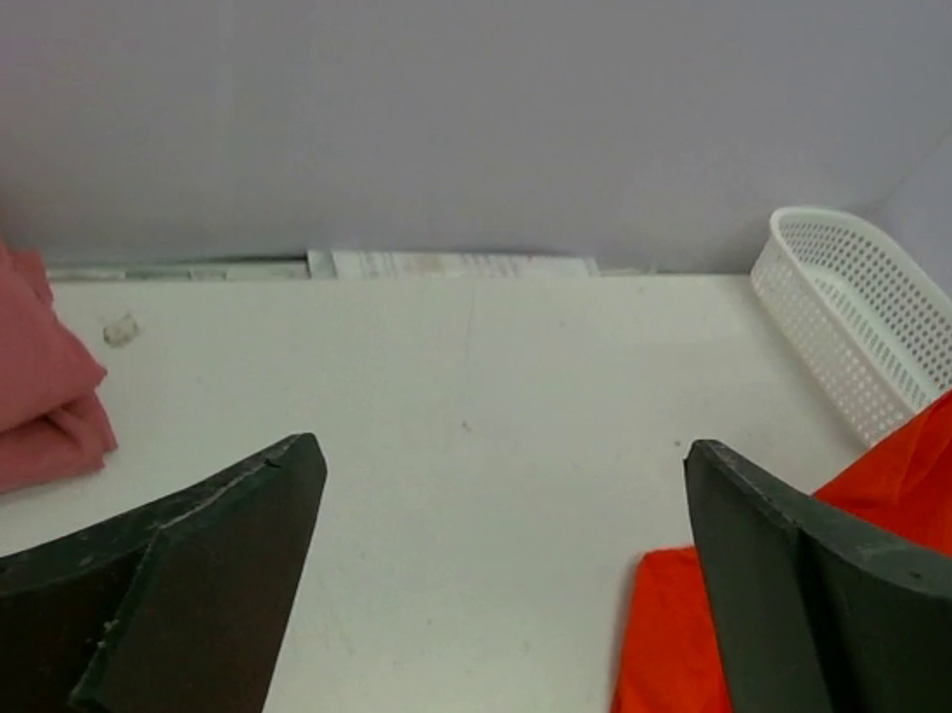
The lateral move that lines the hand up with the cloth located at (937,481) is 12 inches right.
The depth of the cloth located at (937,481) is 19 inches.
